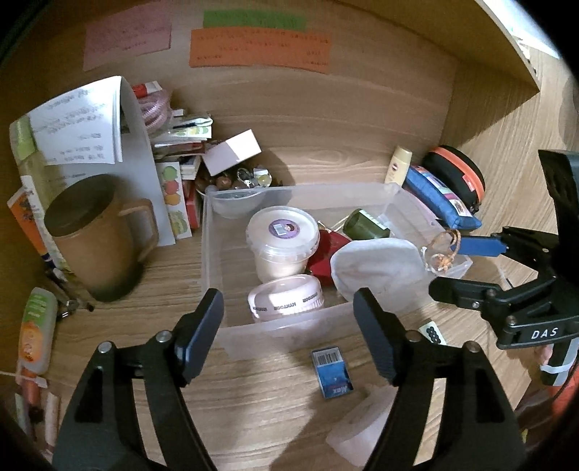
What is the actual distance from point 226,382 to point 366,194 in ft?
0.872

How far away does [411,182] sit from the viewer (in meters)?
0.375

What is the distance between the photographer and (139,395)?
0.118m

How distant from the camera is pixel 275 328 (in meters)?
0.123

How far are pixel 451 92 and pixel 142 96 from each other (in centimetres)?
56.3

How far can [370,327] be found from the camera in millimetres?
86

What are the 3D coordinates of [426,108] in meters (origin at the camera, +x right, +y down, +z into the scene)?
(0.280, -0.257, 0.338)

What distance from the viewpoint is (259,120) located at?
29.7cm

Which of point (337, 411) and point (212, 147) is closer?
point (337, 411)

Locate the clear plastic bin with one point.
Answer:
(275, 328)

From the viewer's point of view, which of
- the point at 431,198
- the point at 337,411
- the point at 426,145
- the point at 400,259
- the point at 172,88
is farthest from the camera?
the point at 426,145

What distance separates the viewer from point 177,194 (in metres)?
0.224

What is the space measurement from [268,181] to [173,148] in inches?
5.14

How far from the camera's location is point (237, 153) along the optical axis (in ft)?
0.828

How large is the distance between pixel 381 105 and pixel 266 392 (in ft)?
1.429

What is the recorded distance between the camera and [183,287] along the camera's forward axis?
8.36 inches

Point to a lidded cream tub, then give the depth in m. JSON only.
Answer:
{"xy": [282, 237], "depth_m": 0.193}

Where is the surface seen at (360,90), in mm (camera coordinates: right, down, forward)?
(117, -237, 298)

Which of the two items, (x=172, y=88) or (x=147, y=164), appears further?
(x=172, y=88)

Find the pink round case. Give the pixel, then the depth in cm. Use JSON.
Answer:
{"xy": [286, 297], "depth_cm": 15.0}

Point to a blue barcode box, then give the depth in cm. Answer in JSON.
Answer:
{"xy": [331, 371], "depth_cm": 15.7}
